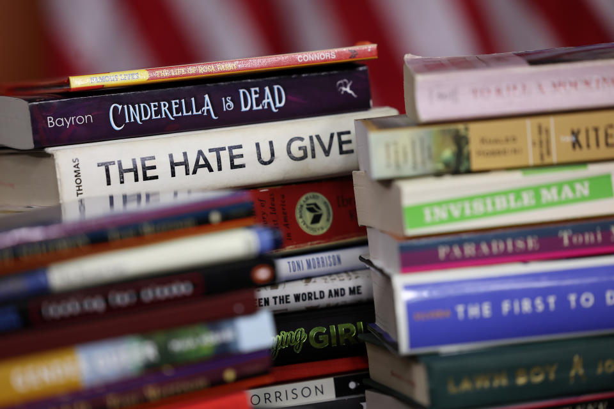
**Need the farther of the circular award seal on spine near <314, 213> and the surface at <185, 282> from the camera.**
The circular award seal on spine near <314, 213>

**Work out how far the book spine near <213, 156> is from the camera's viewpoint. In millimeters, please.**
Approx. 617 mm

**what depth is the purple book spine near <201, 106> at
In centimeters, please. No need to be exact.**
Approx. 62 cm

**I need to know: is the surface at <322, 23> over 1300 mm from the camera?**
No

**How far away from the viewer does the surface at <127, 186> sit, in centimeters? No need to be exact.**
Approx. 61 cm

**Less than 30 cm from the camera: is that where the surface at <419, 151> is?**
No

